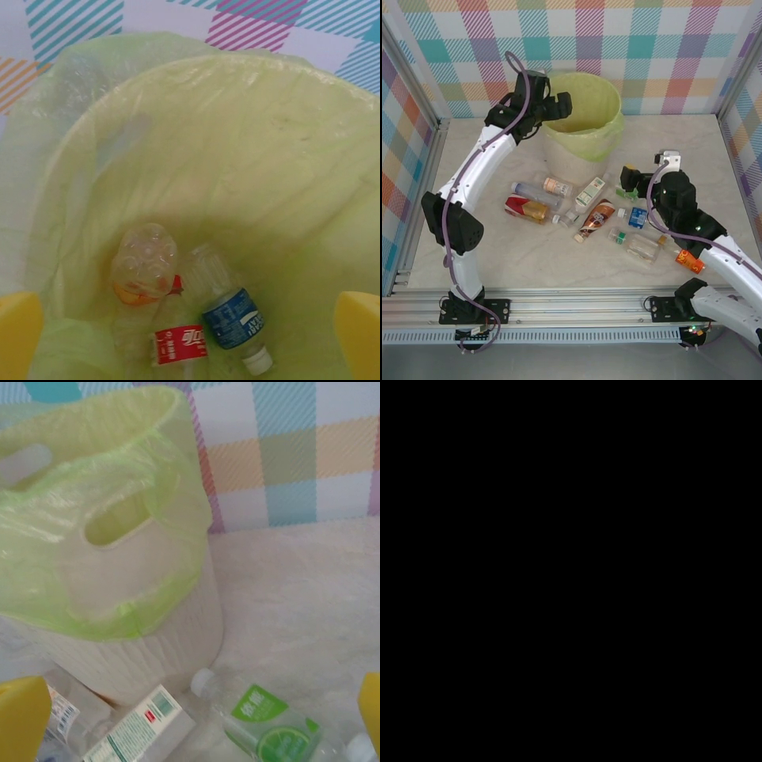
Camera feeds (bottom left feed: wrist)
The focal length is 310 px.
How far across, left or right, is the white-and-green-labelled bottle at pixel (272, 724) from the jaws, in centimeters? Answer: Right: 6.6 centimeters.
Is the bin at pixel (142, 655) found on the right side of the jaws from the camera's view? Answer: No.
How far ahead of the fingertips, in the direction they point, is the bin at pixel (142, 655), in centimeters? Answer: Around 17.0 centimeters.
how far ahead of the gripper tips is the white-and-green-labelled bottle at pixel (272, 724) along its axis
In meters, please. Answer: Around 0.126 meters.
